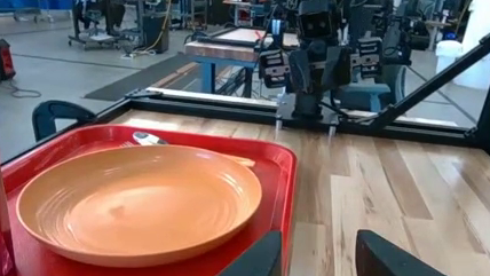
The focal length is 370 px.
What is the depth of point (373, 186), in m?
0.55
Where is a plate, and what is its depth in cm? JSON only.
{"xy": [135, 205], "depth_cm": 43.4}
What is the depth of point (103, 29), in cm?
485.6
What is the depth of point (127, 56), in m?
4.83
